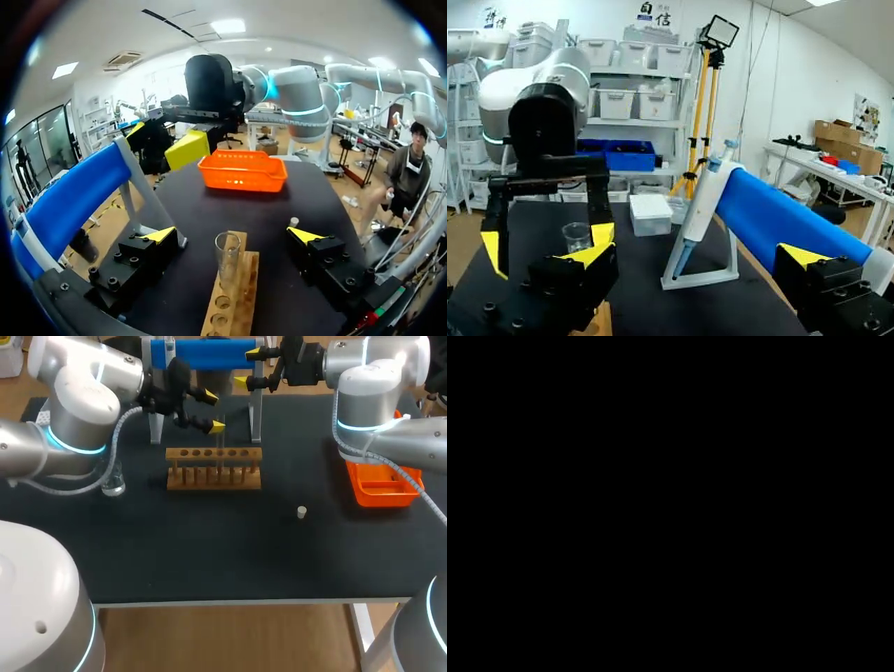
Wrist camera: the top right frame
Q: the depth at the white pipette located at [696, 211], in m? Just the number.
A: 0.286
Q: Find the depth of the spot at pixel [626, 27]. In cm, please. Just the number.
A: 198.3
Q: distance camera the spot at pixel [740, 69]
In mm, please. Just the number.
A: 2352
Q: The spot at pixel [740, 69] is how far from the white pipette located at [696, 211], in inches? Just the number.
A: 99.1
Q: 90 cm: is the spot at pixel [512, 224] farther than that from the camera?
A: No
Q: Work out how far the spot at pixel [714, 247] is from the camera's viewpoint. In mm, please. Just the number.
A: 541
